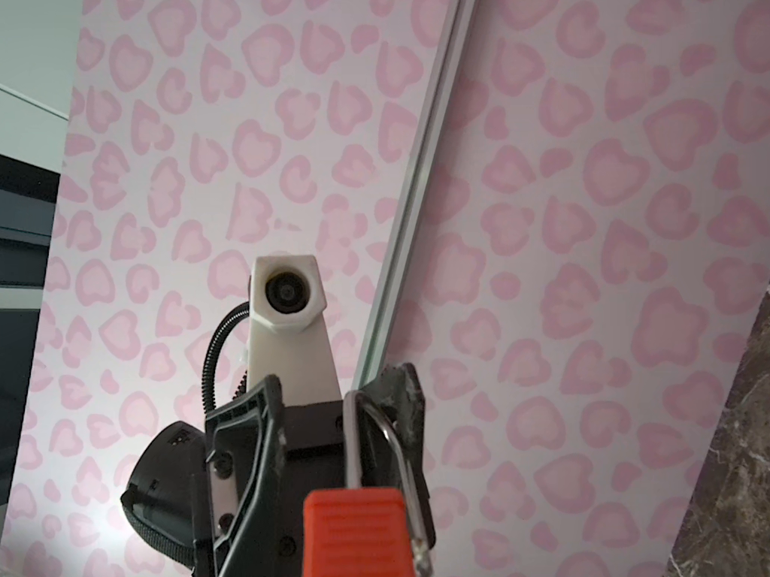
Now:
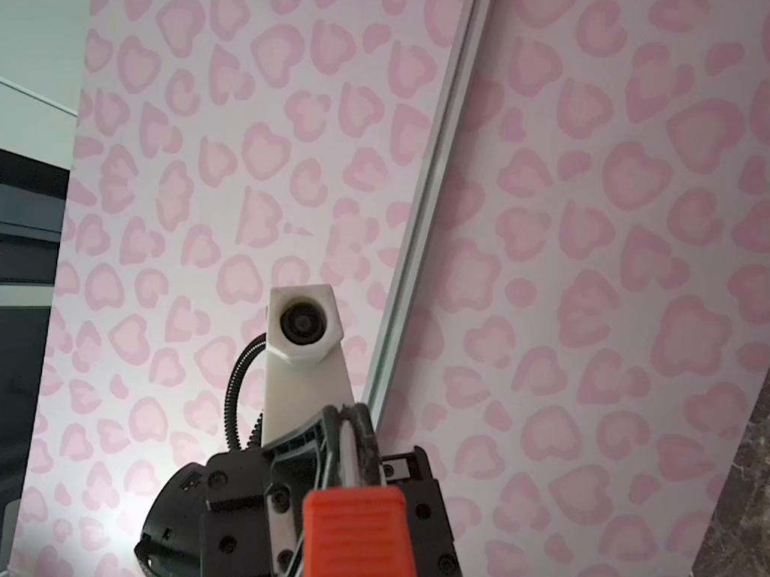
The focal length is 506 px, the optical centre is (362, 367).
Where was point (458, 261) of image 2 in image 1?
[444, 255]
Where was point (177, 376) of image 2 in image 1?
[167, 370]
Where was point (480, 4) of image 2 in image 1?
[464, 6]
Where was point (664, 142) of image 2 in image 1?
[641, 140]
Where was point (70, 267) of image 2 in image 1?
[61, 262]
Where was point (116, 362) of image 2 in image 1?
[107, 357]
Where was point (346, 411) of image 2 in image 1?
moved
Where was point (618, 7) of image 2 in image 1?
[597, 11]
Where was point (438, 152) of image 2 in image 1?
[424, 148]
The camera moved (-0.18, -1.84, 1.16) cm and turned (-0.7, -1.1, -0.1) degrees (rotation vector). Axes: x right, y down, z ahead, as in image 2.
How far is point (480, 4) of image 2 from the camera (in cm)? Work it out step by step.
In image 1: (464, 6)
Lens distortion: small, but non-square pixels can throw off triangulation
Depth by eye ≈ 57.1 cm
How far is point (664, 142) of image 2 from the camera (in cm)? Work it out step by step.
In image 1: (641, 140)
Lens distortion: small, but non-square pixels can throw off triangulation
Depth by eye ≈ 56.9 cm
